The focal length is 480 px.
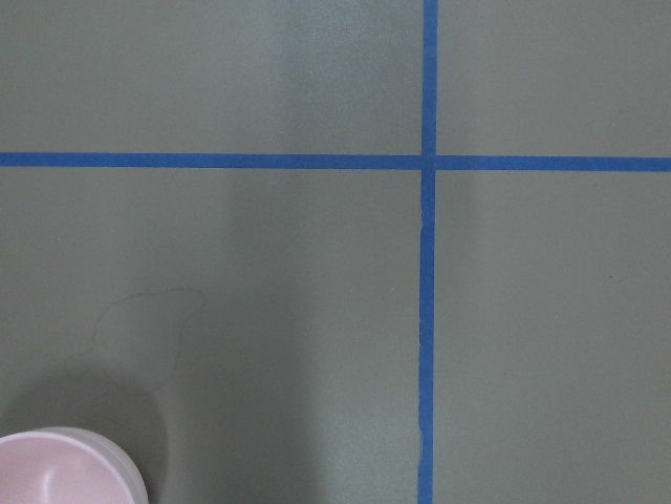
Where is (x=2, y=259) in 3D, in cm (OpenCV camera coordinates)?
(-23.7, 0.7, 34.3)

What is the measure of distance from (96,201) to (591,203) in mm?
351

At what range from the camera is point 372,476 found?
336 mm

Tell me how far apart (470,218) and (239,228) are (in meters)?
0.16

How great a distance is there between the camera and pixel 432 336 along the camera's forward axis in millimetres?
339

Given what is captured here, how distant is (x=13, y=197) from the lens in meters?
0.34

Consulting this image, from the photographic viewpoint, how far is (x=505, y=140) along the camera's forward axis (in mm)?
343

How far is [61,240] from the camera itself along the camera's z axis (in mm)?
343

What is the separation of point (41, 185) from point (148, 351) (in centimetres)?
14.1

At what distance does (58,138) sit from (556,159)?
1.166ft

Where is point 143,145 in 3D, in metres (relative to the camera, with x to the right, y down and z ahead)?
(-0.137, -0.075, 0.345)

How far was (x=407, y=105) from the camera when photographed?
345 millimetres

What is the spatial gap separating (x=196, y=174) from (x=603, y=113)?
0.960ft

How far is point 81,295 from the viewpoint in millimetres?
342

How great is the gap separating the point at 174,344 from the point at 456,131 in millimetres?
250

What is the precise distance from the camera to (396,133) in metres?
0.34

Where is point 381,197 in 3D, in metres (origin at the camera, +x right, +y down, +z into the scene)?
(0.032, -0.037, 0.343)

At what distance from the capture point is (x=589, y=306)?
1.112 feet
